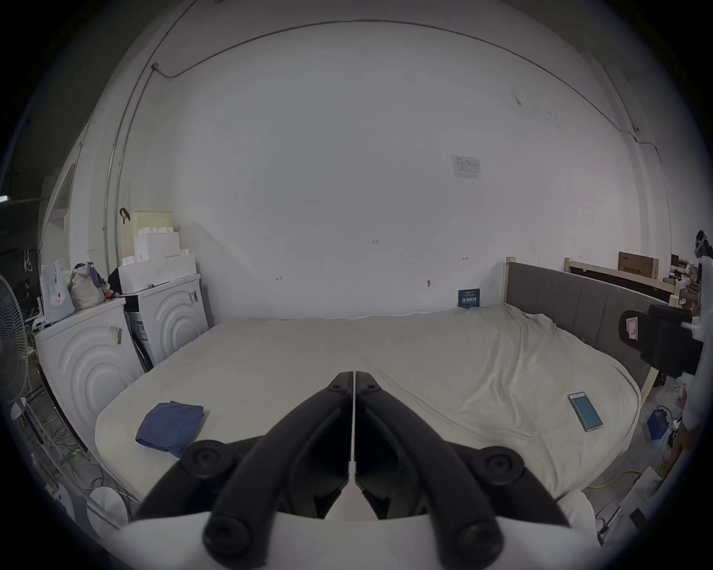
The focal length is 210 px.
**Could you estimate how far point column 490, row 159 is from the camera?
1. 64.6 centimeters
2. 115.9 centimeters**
2

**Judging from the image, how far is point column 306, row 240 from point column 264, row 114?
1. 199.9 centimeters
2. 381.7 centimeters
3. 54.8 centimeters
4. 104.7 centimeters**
4

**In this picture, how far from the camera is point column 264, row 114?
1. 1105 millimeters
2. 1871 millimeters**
1

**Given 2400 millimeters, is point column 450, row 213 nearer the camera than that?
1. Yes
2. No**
1

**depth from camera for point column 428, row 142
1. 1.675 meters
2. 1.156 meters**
2

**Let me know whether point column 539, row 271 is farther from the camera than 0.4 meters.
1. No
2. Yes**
2

